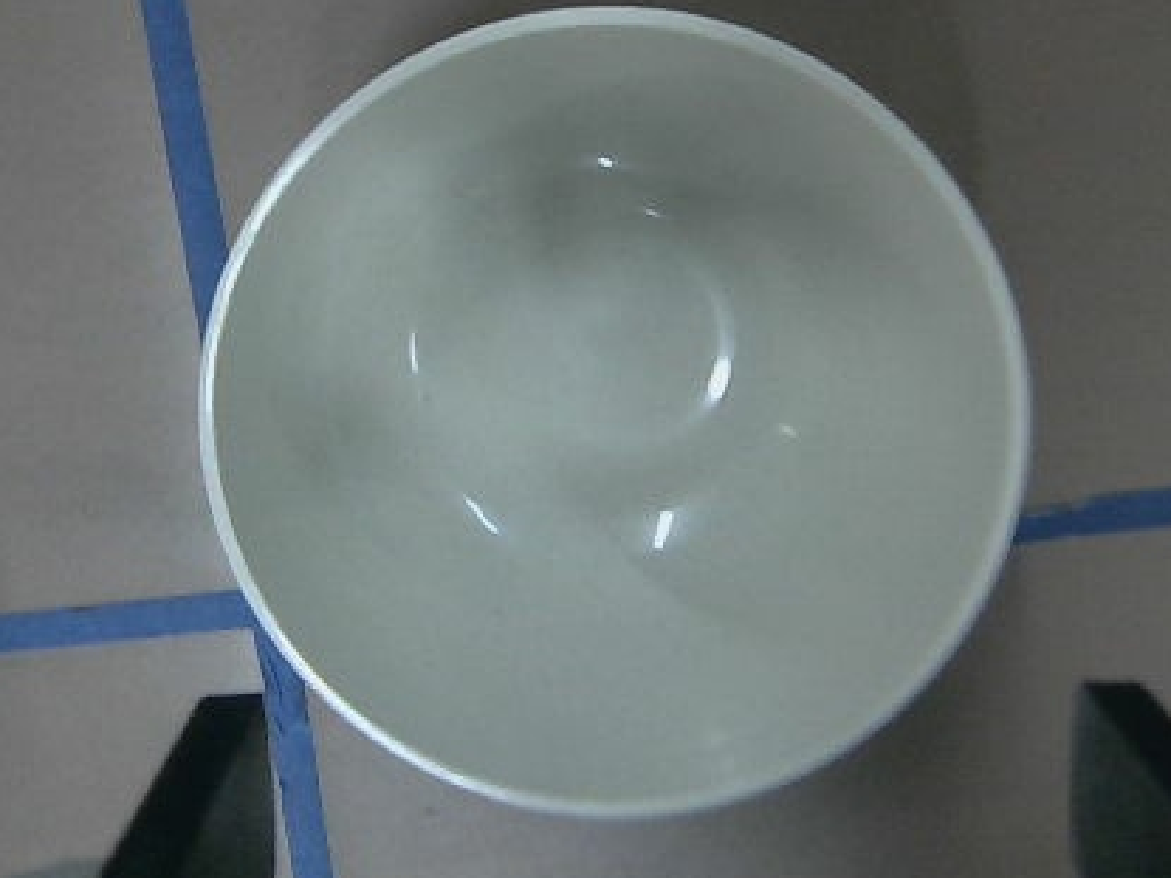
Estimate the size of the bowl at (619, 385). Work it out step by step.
Actual span ≈ 15.2 cm
Edges: (201, 412), (1025, 412)
Apparent span = 1025 - 201 = 824 px
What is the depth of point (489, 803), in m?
0.328
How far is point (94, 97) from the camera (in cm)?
29.9
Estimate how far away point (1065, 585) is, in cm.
31.6
